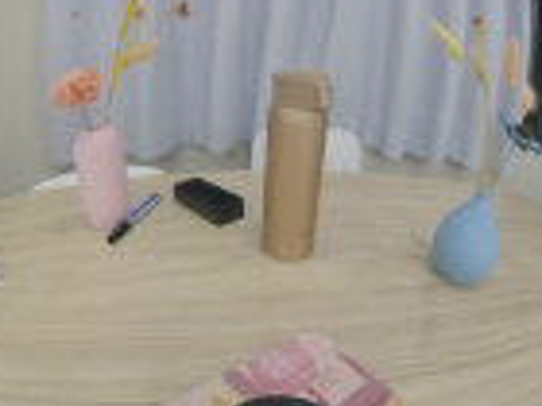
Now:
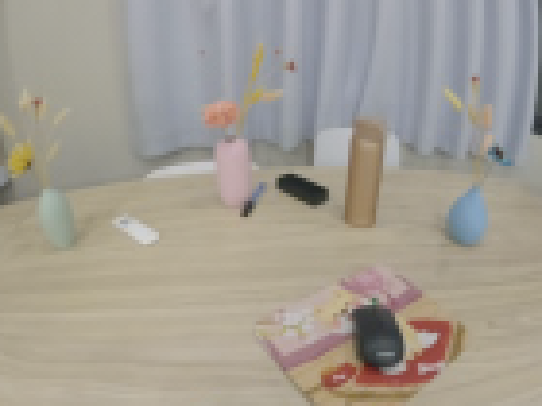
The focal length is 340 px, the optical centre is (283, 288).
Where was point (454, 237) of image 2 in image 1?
[444, 273]
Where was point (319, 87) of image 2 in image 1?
[261, 75]
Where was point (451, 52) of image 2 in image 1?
[427, 38]
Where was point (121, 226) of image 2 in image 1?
out of view
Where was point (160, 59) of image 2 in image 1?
[76, 50]
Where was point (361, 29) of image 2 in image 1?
[318, 7]
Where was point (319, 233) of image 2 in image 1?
[215, 272]
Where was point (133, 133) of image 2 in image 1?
[46, 139]
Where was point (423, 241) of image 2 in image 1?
[394, 282]
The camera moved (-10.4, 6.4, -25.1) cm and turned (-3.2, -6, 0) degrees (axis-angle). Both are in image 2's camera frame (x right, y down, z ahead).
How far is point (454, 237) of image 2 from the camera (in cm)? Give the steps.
Match in image 1: (444, 273)
Lens distortion: too large to triangulate
Depth by eye ≈ 61.1 cm
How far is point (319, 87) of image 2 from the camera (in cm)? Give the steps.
Match in image 1: (261, 75)
Lens distortion: too large to triangulate
Depth by eye ≈ 103.0 cm
